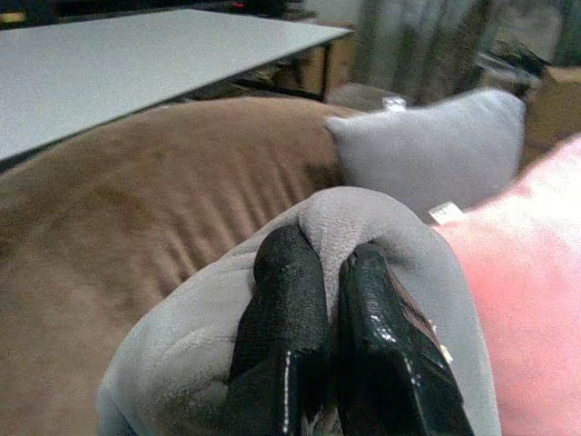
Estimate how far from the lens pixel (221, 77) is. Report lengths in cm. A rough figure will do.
Close to 74 cm.
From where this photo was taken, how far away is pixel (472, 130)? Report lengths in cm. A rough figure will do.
About 50 cm.
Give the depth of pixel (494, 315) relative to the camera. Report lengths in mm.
Maybe 350 mm.
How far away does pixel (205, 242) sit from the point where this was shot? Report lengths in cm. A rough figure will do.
Looks like 45 cm.
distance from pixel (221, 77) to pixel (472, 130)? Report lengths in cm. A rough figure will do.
Around 48 cm.
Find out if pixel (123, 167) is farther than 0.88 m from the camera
no
